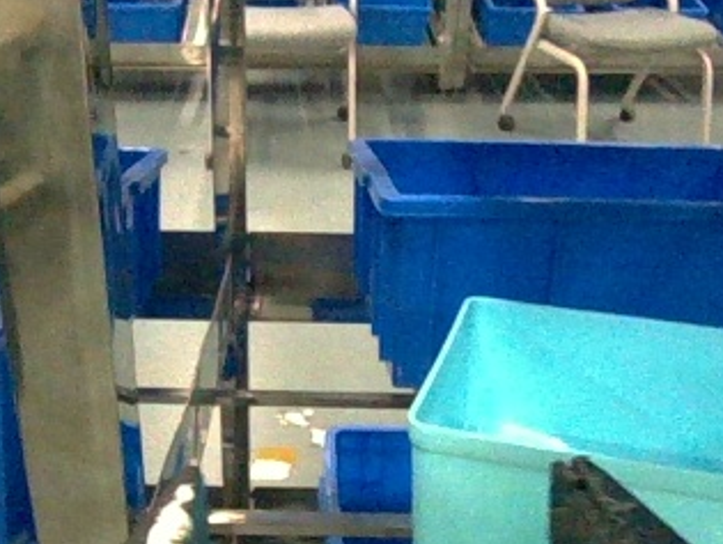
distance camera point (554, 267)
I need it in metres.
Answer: 0.794
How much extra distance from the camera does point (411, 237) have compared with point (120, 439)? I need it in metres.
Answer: 0.442
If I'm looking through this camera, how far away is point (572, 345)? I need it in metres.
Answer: 0.705
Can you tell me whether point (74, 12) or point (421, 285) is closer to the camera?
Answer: point (74, 12)
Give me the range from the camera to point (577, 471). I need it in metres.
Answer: 0.116
